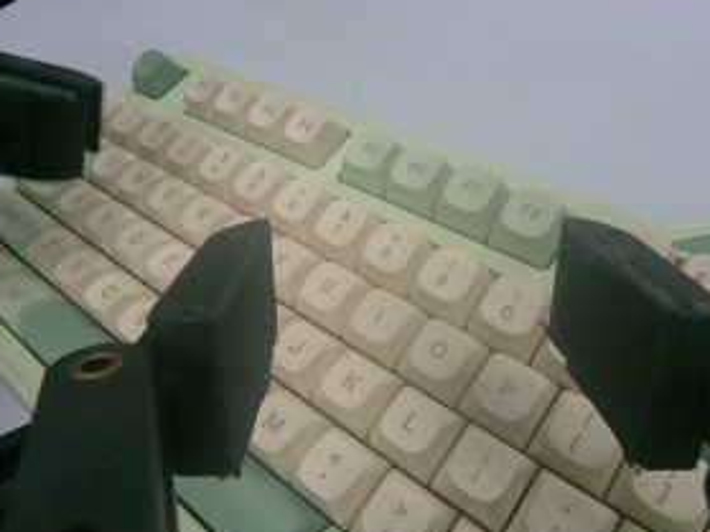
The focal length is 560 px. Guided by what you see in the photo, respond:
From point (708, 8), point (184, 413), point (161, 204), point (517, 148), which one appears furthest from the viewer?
point (708, 8)

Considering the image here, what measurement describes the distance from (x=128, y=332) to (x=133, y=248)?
0.03 meters

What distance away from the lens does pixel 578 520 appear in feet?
0.36

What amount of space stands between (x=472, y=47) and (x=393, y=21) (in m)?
0.05

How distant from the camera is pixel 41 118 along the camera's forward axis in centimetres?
14.8

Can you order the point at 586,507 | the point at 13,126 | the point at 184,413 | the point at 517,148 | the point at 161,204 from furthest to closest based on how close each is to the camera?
the point at 517,148 > the point at 161,204 > the point at 13,126 > the point at 586,507 > the point at 184,413

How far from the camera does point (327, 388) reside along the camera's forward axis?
14.0 centimetres

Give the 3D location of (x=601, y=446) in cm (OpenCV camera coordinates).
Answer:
(5.3, 3.9, 11.6)

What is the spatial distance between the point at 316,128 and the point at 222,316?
0.13m

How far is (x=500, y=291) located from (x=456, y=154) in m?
0.06

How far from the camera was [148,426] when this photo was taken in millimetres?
62

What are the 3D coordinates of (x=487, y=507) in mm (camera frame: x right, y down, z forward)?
(28, 51, 116)

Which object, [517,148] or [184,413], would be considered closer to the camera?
[184,413]

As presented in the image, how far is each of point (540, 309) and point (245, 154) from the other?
0.379 ft

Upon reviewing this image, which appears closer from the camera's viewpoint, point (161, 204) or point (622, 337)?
point (622, 337)

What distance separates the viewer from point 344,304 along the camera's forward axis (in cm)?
15.3

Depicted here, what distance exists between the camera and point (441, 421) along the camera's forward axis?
0.420ft

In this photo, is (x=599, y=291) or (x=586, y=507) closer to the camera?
(x=599, y=291)

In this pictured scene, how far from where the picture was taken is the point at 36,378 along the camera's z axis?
17.2 cm

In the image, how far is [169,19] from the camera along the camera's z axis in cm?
35.0

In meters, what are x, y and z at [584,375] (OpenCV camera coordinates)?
(0.038, 0.018, 0.091)

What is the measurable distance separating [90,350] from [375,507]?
72mm

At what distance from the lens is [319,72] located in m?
0.28
